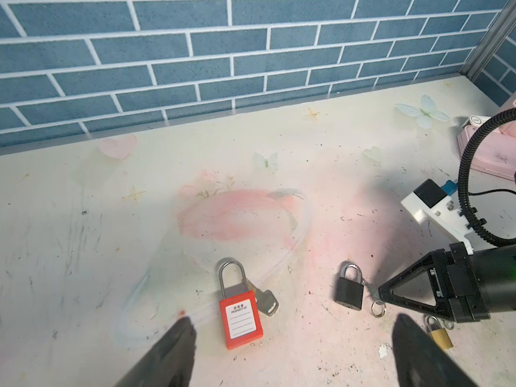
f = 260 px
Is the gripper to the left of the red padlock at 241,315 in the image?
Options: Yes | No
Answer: No
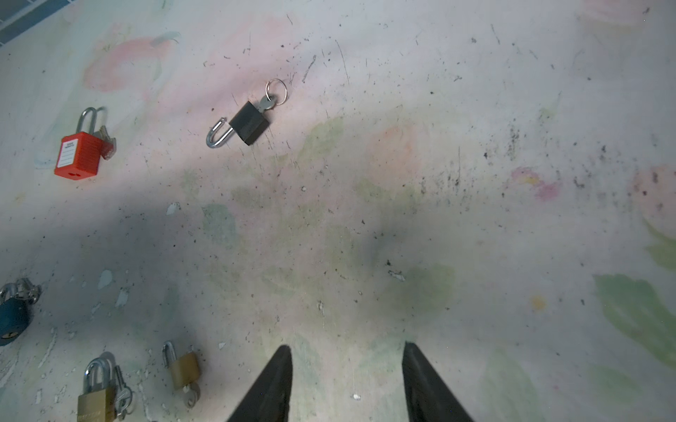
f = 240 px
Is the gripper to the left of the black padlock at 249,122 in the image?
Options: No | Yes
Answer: No
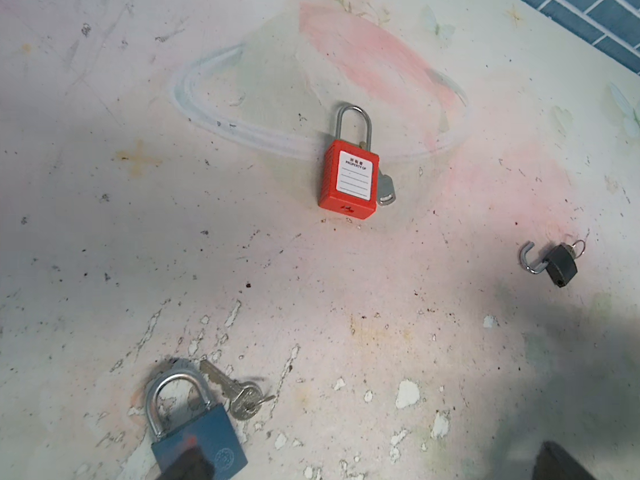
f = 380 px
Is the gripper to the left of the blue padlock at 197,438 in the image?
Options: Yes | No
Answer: No
